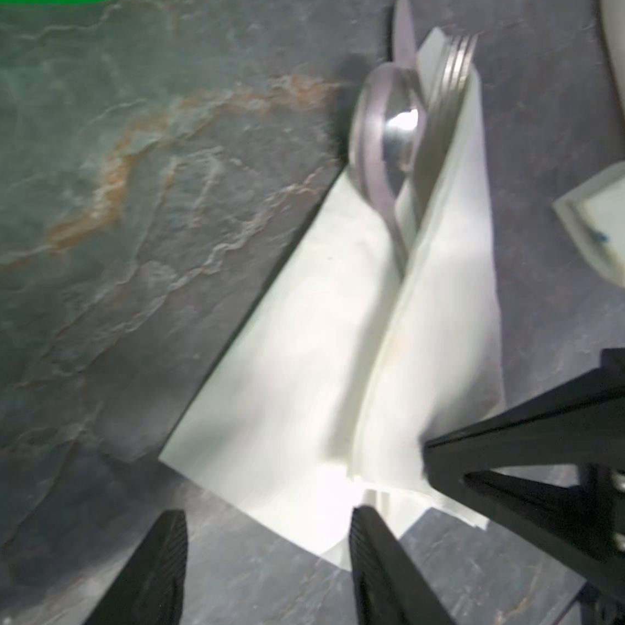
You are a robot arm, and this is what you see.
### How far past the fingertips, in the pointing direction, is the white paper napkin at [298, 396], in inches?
1.9 in

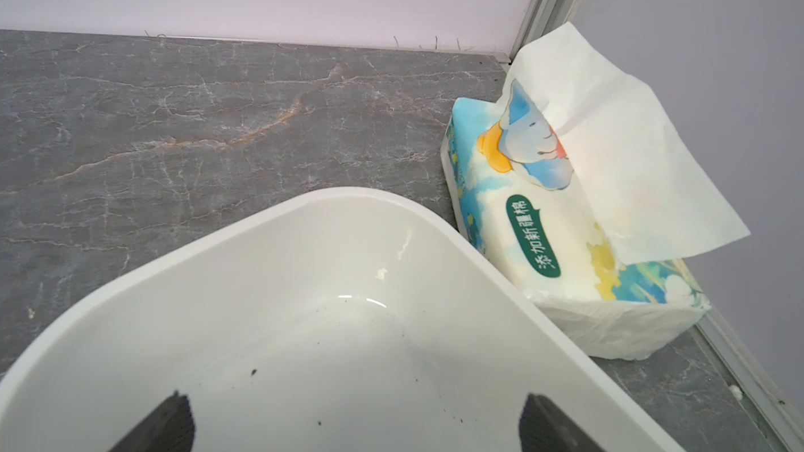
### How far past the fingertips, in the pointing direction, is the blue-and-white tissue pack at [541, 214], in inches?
3.8 in

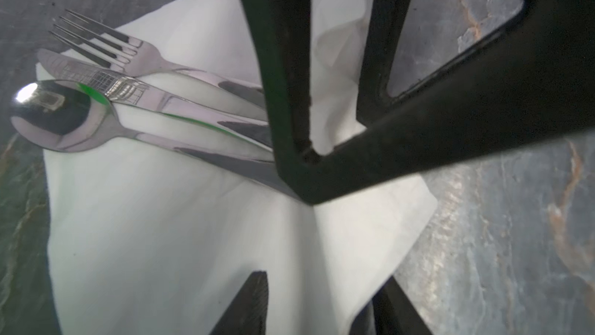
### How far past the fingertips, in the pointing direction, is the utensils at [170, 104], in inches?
2.7 in

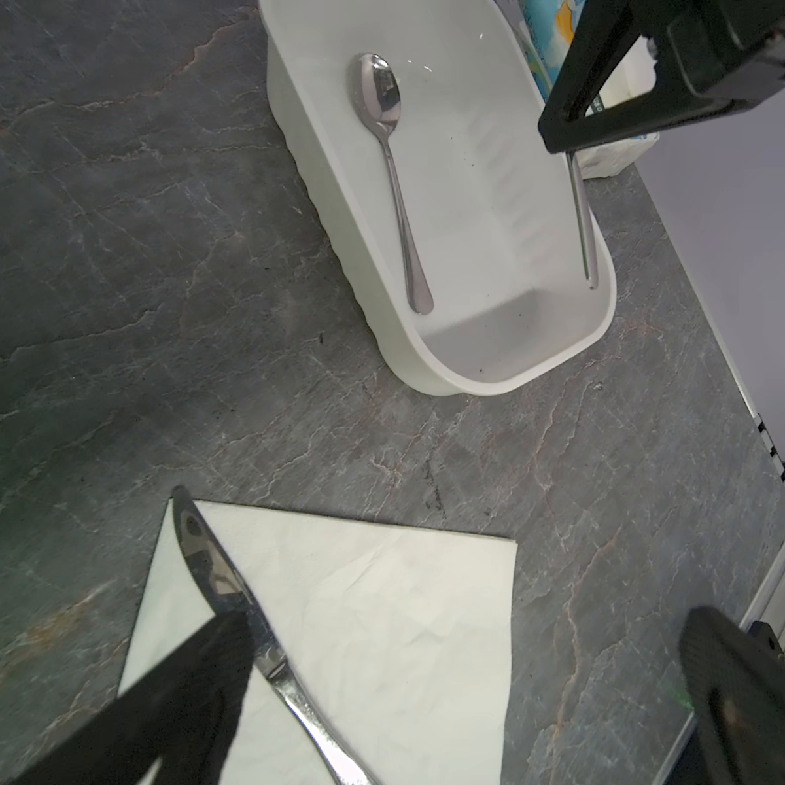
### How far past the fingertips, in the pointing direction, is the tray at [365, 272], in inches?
6.7 in

